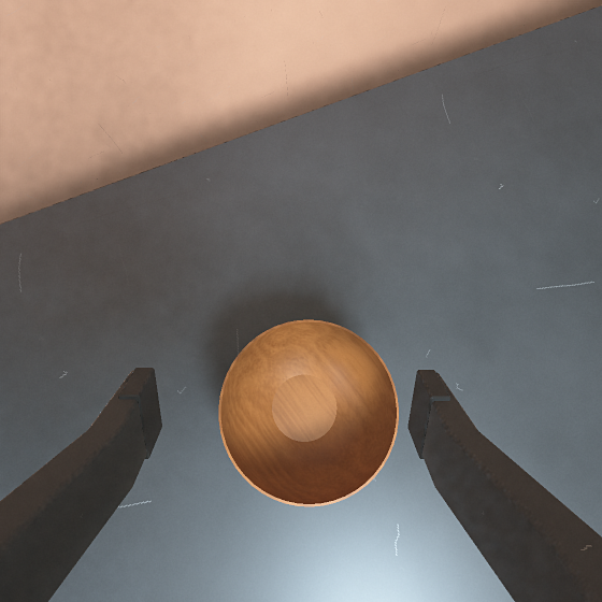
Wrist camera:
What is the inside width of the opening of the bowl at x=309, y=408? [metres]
0.083 meters
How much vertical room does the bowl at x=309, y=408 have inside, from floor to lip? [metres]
0.036 meters
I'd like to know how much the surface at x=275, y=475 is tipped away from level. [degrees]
57°
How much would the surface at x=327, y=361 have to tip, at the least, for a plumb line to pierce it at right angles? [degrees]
40°
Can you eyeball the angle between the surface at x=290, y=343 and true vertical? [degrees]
37°
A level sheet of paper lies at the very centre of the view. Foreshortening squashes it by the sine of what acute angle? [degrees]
76°
